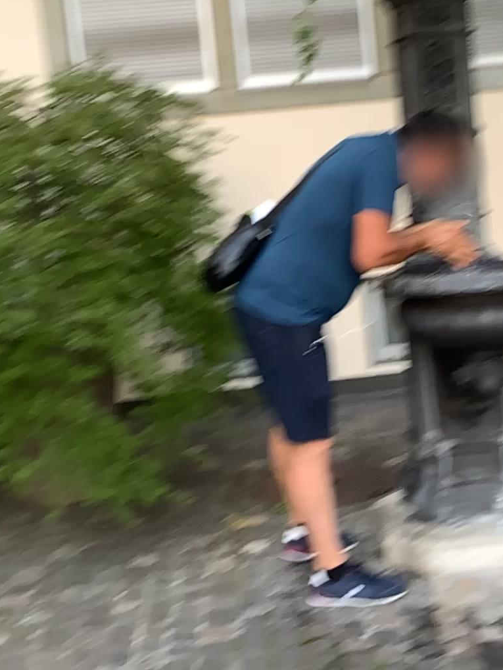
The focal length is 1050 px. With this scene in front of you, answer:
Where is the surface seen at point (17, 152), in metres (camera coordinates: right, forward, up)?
(-0.88, 4.00, 0.69)

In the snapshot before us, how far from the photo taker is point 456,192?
3.54m

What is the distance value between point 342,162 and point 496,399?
3.40 feet

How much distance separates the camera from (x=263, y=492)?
15.0 feet

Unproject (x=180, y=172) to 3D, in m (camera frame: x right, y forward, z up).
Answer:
(-0.29, 4.34, 0.67)

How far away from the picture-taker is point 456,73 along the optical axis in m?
3.56

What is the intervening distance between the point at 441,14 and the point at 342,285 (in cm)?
104

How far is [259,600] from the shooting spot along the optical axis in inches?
138

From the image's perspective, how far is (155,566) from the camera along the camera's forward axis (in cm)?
391

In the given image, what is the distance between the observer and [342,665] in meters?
3.05

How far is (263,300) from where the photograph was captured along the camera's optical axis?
10.7ft

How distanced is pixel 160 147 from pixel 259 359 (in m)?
1.39

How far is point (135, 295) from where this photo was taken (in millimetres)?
4194

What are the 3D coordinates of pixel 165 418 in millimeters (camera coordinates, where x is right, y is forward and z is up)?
(-346, 4317, -336)

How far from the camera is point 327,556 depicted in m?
3.44
